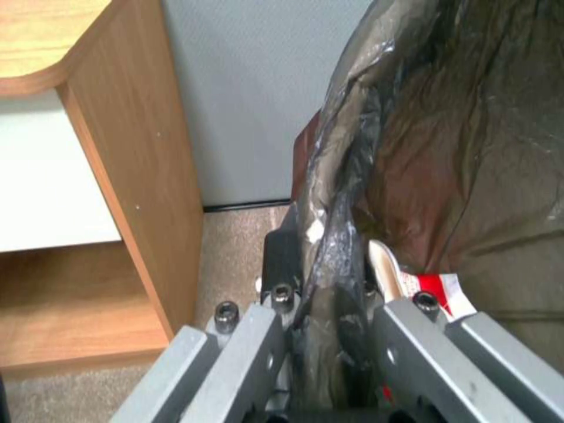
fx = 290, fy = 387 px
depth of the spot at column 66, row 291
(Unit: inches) ~22.6 in
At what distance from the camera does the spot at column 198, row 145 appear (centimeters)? ~65.0 cm
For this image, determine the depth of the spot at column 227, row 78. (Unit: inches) ~21.9 in
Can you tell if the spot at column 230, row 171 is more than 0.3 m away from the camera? Yep
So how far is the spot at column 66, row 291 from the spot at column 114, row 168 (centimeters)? ~39.2 cm
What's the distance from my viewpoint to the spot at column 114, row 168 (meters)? ~0.317 m
